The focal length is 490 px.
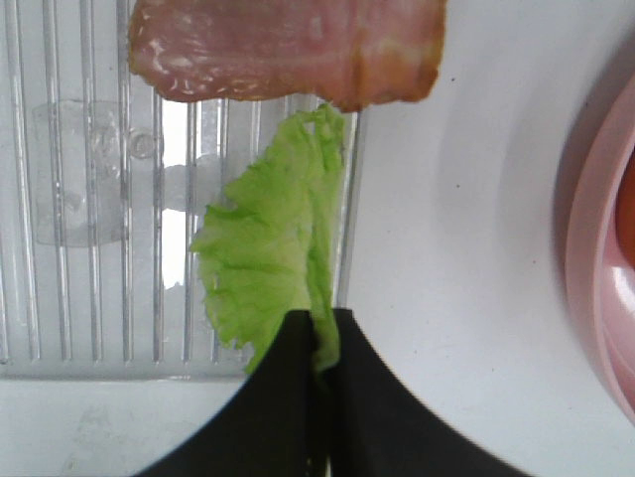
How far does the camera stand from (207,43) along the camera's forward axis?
0.154 meters

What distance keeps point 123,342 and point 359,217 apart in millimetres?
102

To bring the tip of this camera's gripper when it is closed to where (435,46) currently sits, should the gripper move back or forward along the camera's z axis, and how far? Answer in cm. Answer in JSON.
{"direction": "back", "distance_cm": 3.6}

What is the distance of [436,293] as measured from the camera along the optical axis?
198 mm

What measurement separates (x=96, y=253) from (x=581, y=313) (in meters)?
0.178

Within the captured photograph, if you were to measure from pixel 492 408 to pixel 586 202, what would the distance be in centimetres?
10.1

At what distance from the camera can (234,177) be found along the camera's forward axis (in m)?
0.175

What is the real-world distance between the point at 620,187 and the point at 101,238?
18.6 cm

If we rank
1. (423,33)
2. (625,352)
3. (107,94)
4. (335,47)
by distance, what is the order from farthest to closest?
(625,352) > (107,94) > (335,47) > (423,33)

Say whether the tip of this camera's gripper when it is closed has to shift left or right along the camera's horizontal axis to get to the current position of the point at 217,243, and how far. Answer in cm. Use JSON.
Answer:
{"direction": "left", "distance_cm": 3.5}

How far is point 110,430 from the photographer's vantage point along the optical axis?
0.196m

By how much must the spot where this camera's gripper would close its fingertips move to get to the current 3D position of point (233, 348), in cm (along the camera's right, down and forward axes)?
(-3.2, 2.0, 7.1)

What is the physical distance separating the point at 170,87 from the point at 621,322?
0.198 metres

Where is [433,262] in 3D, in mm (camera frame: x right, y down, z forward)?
(47, 18, 194)

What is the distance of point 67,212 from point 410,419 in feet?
0.473

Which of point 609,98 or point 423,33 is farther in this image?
point 609,98

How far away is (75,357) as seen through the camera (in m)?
0.187

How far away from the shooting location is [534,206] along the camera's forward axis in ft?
0.633

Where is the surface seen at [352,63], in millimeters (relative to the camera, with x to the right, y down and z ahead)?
(9, -38, 122)

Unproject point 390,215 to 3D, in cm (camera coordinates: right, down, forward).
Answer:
(2.9, -0.1, 18.7)

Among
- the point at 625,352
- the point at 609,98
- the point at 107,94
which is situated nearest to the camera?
the point at 107,94

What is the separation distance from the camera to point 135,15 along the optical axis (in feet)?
0.499

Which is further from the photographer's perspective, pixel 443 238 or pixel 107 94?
pixel 443 238

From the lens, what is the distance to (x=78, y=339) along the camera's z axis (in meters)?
0.185

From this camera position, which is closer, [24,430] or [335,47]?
[335,47]

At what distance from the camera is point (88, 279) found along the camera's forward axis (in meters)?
0.179

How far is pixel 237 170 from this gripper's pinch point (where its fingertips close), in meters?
0.078
